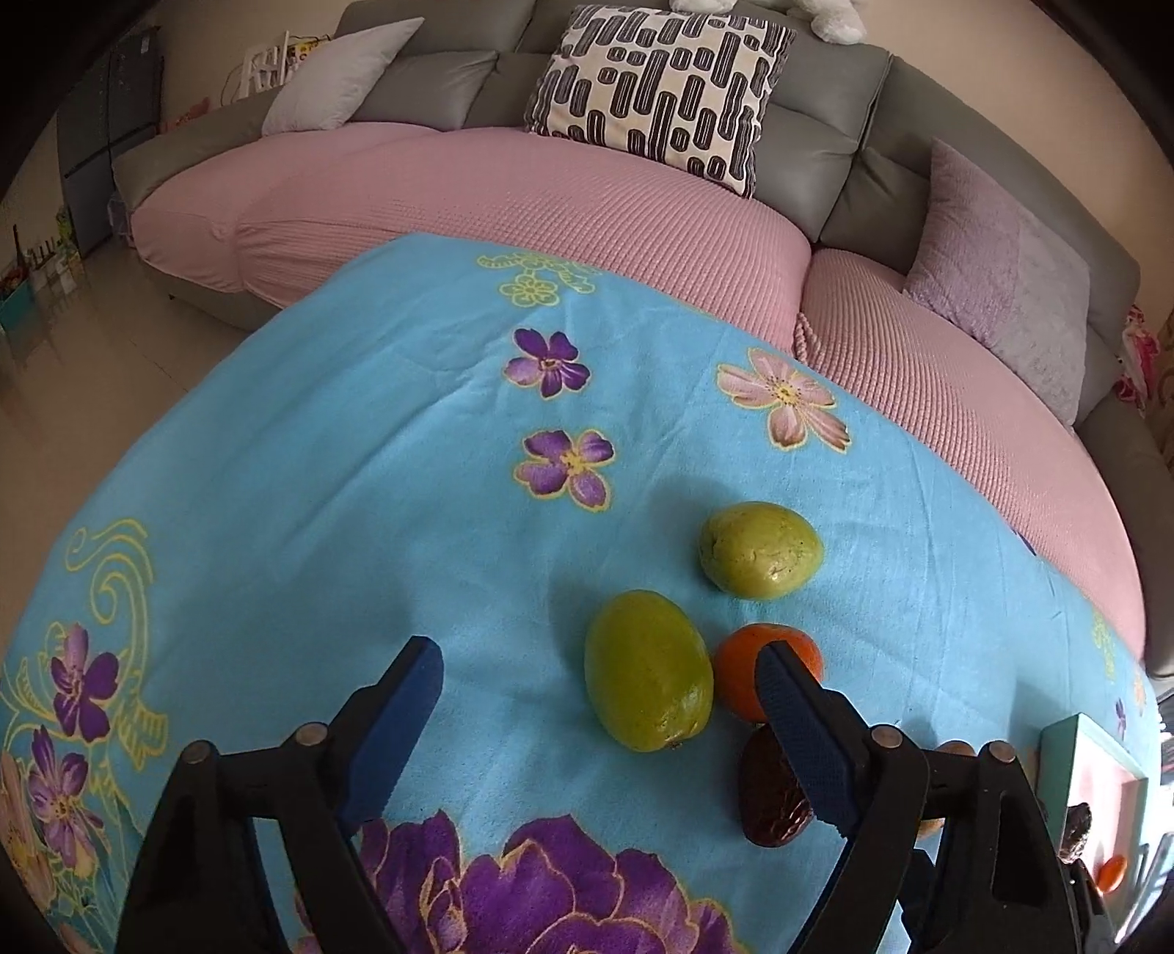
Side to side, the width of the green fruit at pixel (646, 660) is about 4 centimetres.
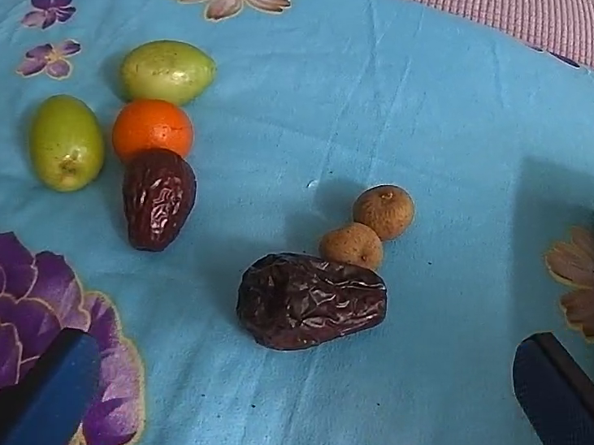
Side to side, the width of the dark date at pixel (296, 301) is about 3 centimetres.
